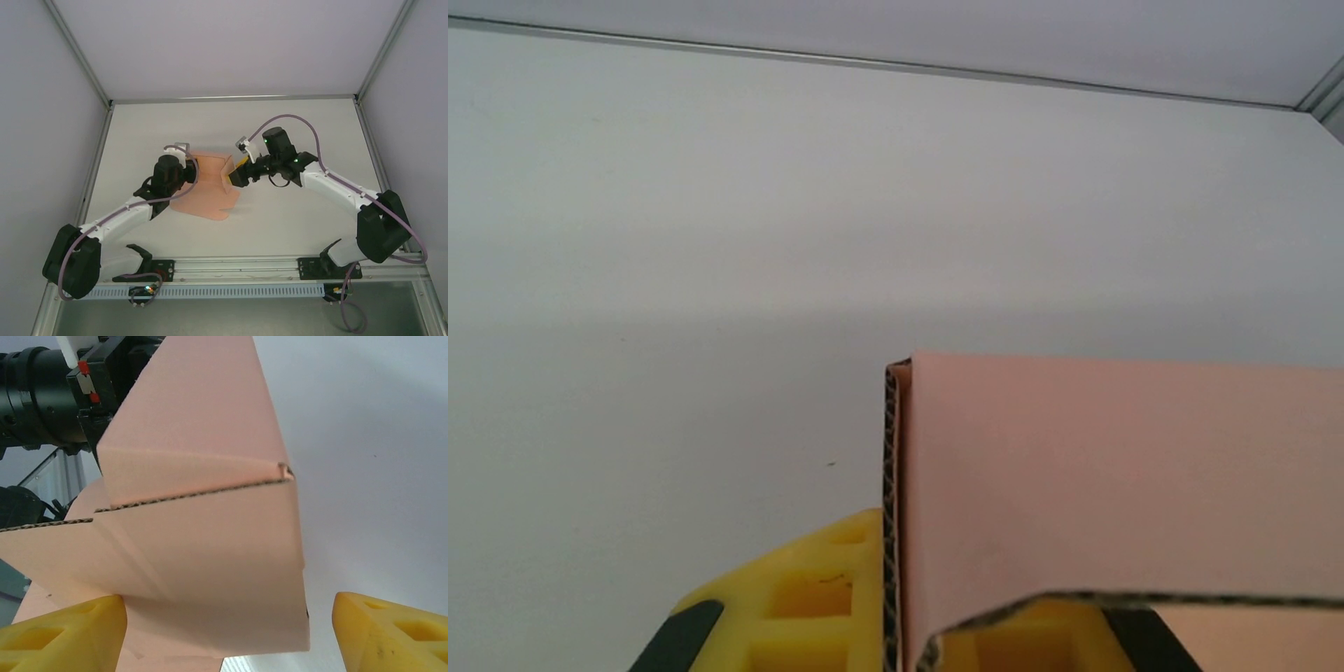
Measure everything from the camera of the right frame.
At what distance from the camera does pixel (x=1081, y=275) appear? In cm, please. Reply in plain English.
Pixel (x=1081, y=275) sits 38.3 cm from the camera.
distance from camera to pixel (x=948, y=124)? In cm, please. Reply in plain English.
From the lens, pixel (x=948, y=124) is about 45.2 cm away.
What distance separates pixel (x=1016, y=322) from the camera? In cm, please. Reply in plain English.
The distance from the camera to pixel (x=1016, y=322) is 34.0 cm.
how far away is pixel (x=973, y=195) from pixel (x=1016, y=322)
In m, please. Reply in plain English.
The segment joining pixel (x=1016, y=322) and pixel (x=973, y=195) has a length of 0.117 m.
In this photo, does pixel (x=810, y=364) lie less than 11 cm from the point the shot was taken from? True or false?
False
